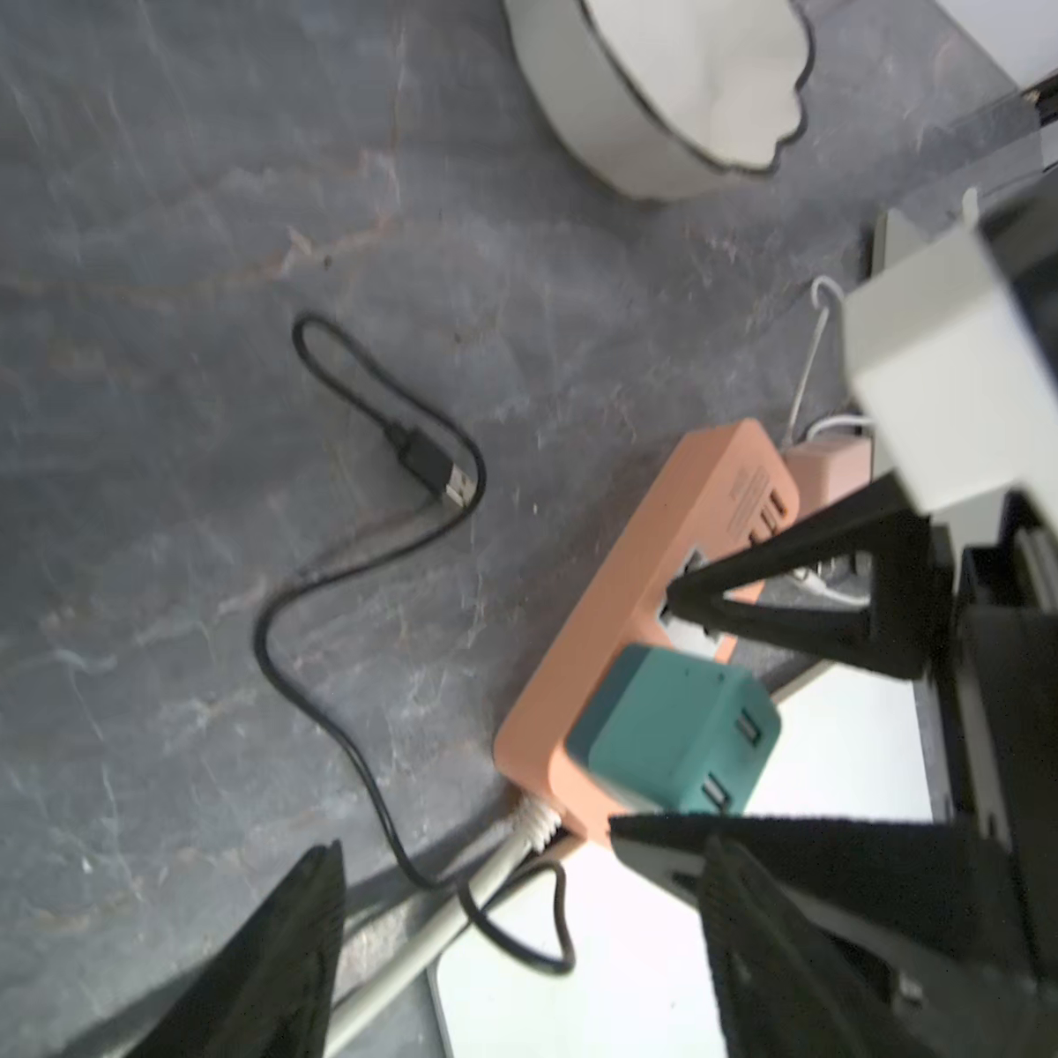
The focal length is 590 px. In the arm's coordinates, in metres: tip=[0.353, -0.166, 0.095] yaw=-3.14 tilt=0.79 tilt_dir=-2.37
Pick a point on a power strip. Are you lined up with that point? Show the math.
Power strip: pixel (613, 631)
Spot straight below the gripper: (334, 740)
Error right in the picture: about 0.083 m
Error up in the picture: about 0.026 m
Picture right, in the arm's axes = (cos(yaw), sin(yaw)) = (cos(-3.14), sin(-3.14)) = (-1.000, -0.002)
Picture up, in the arm's axes = (-sin(yaw), cos(yaw)) = (0.002, -1.000)
Move = error right * picture right + error up * picture up = 0.083 * (-1.000, -0.002) + 0.026 * (0.002, -1.000) = (-0.083, -0.026) m
New position = tip + move = (0.353, -0.166) + (-0.083, -0.026) = (0.270, -0.192) m
Length of the move = sqrt((-0.083)^2 + (-0.026)^2) = 0.087 m
Lined up (within 0.02 m)? 0.087 >= 0.02, so no
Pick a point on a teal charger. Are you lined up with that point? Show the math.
Teal charger: pixel (673, 726)
Spot straight below the gripper: (334, 740)
Error right in the picture: about 0.067 m
Error up in the picture: about 0.007 m
Picture right, in the arm's axes = (cos(yaw), sin(yaw)) = (cos(-3.14), sin(-3.14)) = (-1.000, -0.002)
Picture up, in the arm's axes = (-sin(yaw), cos(yaw)) = (0.002, -1.000)
Move = error right * picture right + error up * picture up = 0.067 * (-1.000, -0.002) + 0.007 * (0.002, -1.000) = (-0.067, -0.007) m
New position = tip + move = (0.353, -0.166) + (-0.067, -0.007) = (0.286, -0.173) m
Length of the move = sqrt((-0.067)^2 + (-0.007)^2) = 0.067 m
Lined up (within 0.02 m)? 0.067 >= 0.02, so no
